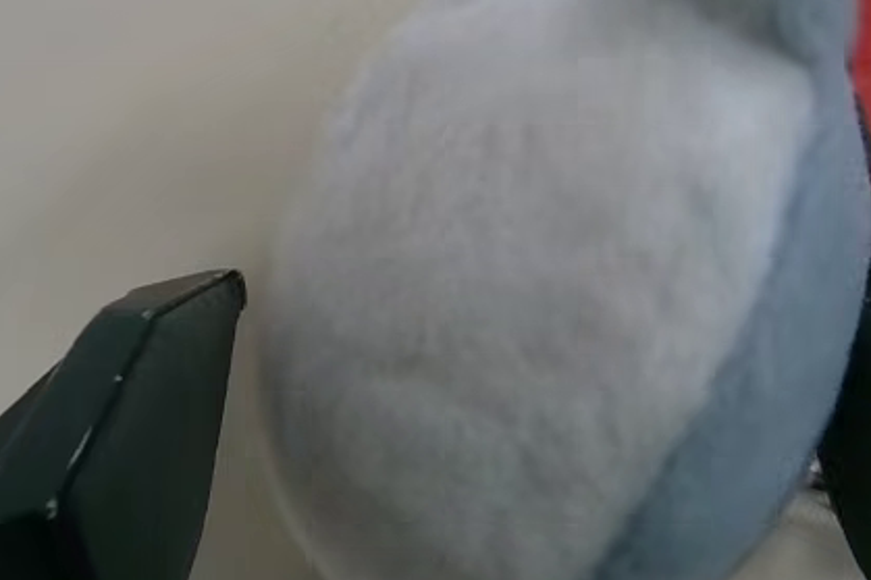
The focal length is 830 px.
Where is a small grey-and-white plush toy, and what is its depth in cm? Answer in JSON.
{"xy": [572, 256], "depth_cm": 6.9}
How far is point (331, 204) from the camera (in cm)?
9.1
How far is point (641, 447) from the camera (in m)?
0.07
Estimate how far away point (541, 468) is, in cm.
6.7
